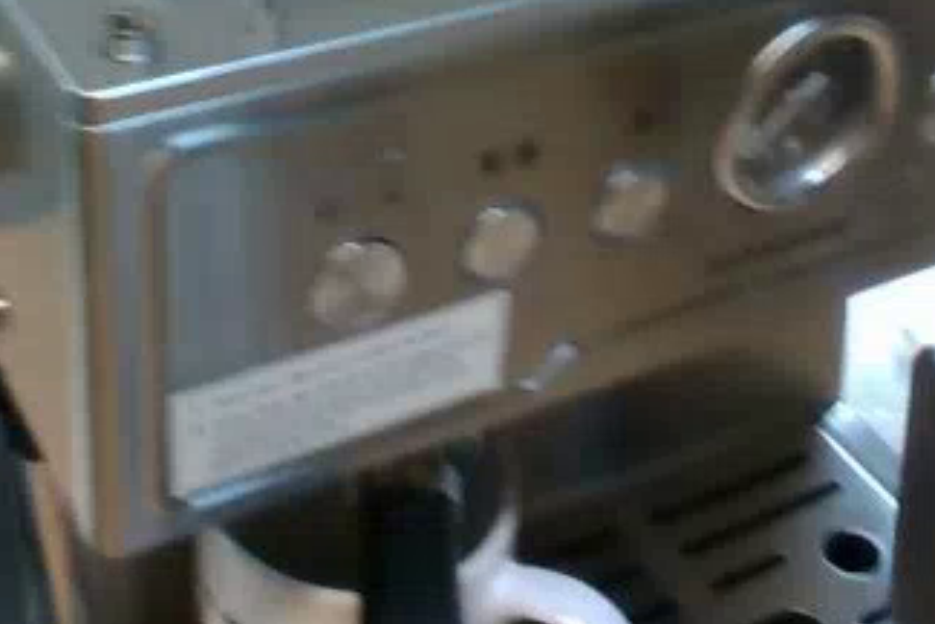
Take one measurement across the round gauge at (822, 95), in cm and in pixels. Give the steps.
Real span ≈ 4.4 cm
Edges: (774, 208), (856, 17)
Span in the image = √((856 − 774)² + (208 − 17)²) = 208 px
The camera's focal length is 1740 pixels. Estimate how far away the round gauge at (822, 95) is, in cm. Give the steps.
Distance from the camera = focal length × real span / span in the image = 1740 × 4.4 / 208 = 36.8 cm
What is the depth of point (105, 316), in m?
0.285
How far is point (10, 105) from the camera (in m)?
0.299
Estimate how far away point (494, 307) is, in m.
0.329
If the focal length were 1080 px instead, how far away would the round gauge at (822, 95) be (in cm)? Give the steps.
Distance from the camera = focal length × real span / span in the image = 1080 × 4.4 / 208 = 22.8 cm
